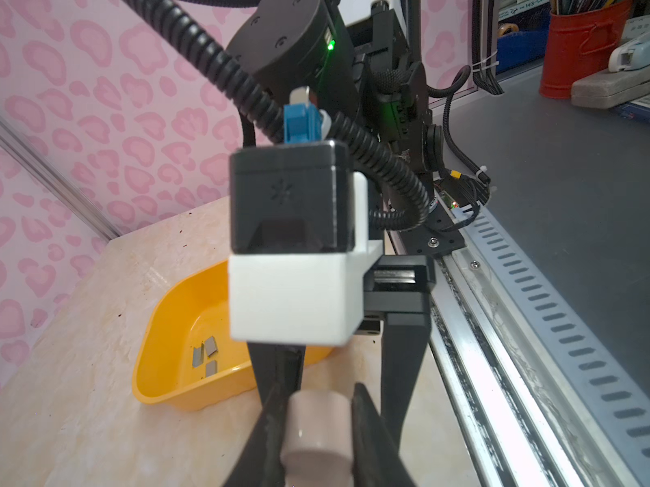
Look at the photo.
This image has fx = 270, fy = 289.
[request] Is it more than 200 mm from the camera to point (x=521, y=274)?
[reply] Yes.
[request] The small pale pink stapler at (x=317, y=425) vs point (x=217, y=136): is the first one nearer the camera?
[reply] Yes.
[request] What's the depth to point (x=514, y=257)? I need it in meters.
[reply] 0.314 m.
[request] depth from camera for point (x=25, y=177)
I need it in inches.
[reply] 24.1 in.
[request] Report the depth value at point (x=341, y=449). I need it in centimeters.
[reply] 7.5 cm.
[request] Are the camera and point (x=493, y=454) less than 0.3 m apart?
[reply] Yes.
